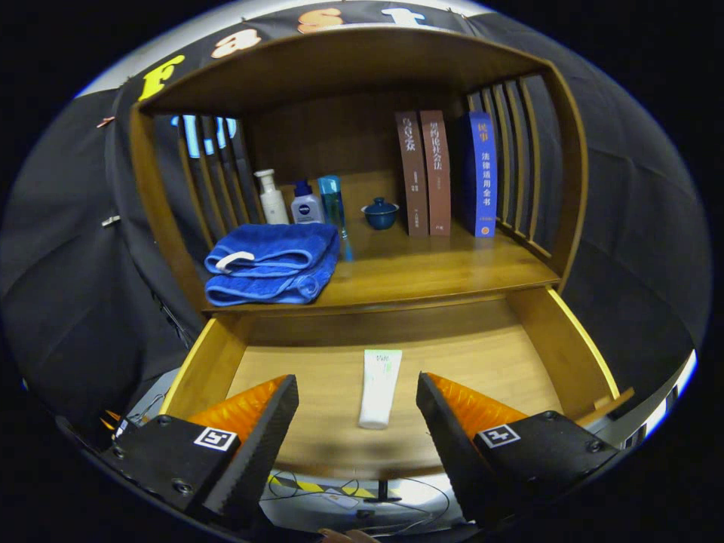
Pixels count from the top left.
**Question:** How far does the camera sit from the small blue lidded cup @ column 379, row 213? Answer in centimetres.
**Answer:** Its depth is about 45.4cm.

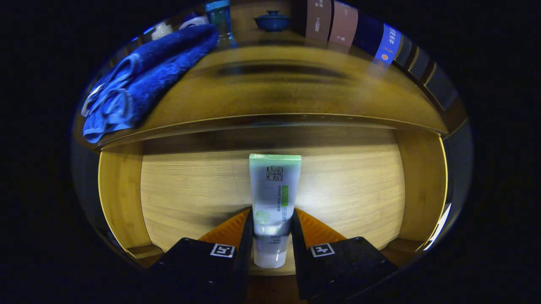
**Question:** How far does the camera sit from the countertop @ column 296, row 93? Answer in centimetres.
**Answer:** Its depth is about 6.6cm.

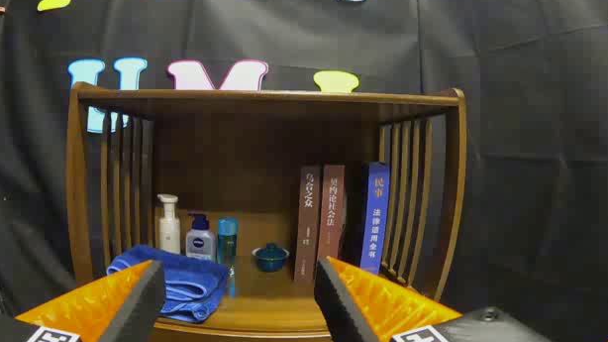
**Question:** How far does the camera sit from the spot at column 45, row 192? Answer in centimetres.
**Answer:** Its depth is about 93.0cm.

